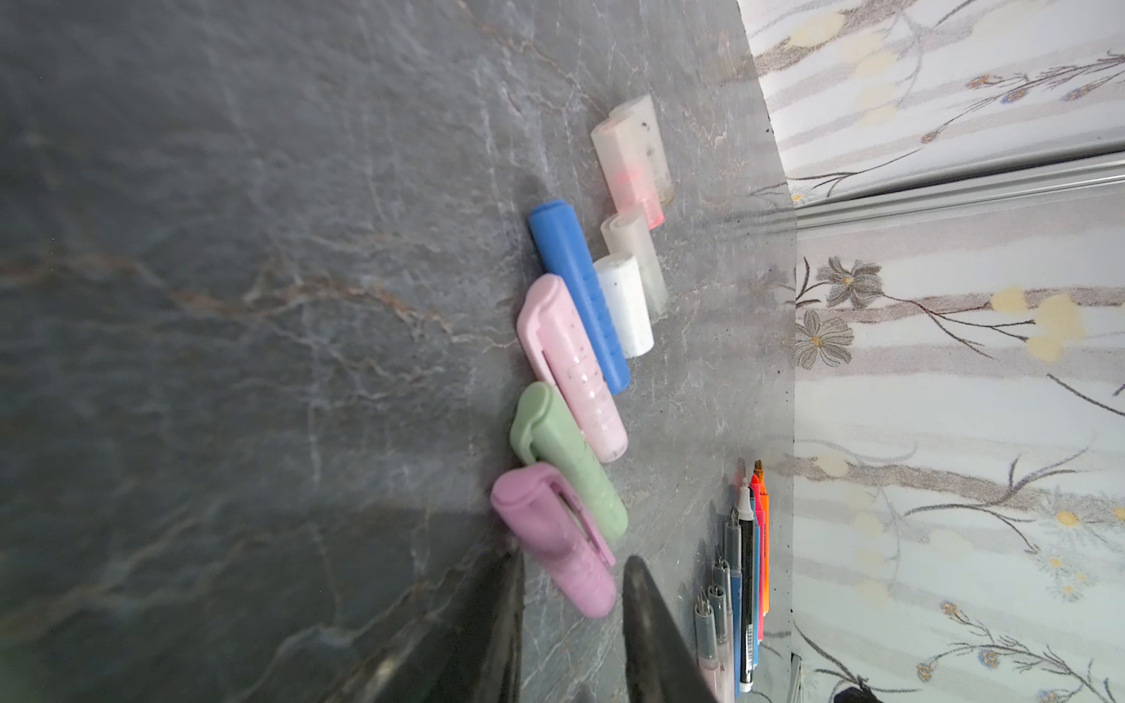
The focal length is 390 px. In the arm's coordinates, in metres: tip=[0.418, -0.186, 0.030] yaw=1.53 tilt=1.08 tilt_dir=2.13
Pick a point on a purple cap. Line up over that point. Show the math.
Purple cap: pixel (551, 539)
Where the gripper would land: (566, 568)
Offset right in the image ≈ -0.005 m
Offset up in the image ≈ 0.008 m
Image right, in the arm's axes = (cos(yaw), sin(yaw)) = (cos(1.53), sin(1.53)) = (0.041, 0.999)
Image up, in the arm's axes = (-sin(yaw), cos(yaw)) = (-0.999, 0.041)
Move = offset right × image right + offset up × image up = -0.005 × (0.041, 0.999) + 0.008 × (-0.999, 0.041) = (-0.008, -0.005) m
New position = tip + move = (0.418, -0.186) + (-0.008, -0.005) = (0.410, -0.191) m
Distance to move = √((-0.008)² + (-0.005)²) = 0.009 m
Already lined up (within 0.02 m)? 0.009 < 0.02, so yes
